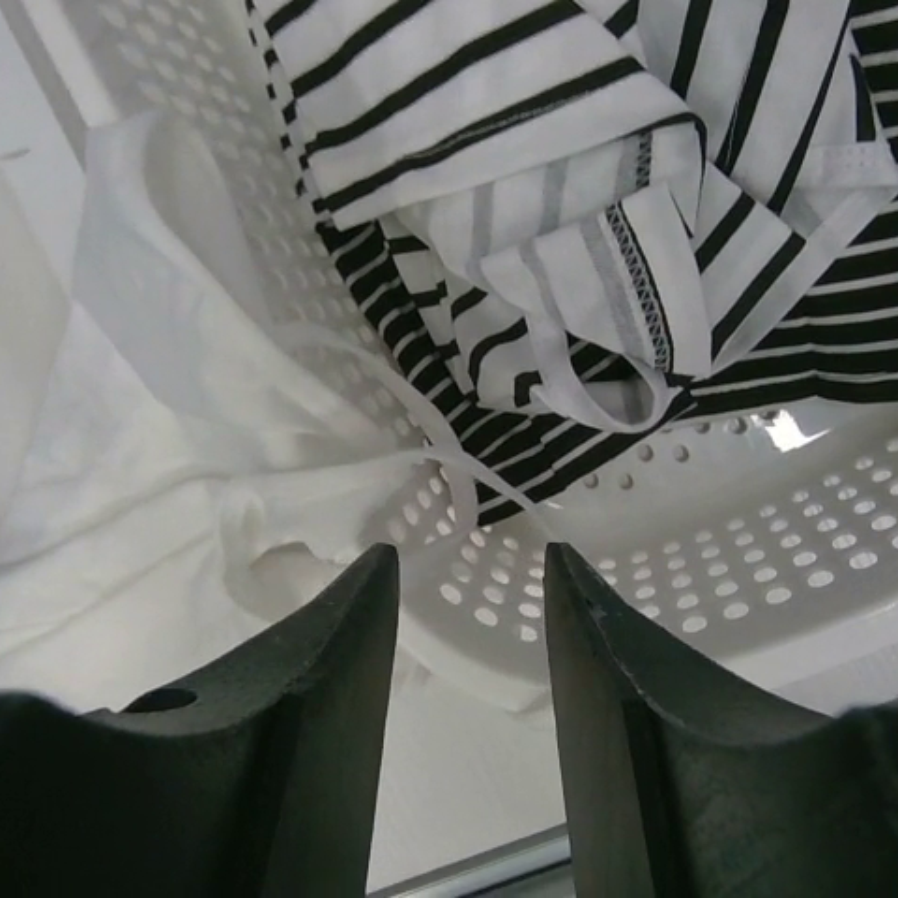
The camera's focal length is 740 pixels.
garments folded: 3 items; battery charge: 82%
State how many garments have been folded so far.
3 items
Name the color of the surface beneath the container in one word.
White
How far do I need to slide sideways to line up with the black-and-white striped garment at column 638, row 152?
The side offset from the fingertips to the black-and-white striped garment at column 638, row 152 works out to 42 millimetres right.
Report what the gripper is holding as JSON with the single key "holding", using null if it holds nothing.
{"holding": null}
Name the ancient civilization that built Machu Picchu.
Machu Picchu was built by the Inca civilization.
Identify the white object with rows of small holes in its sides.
A plastic laundry basket
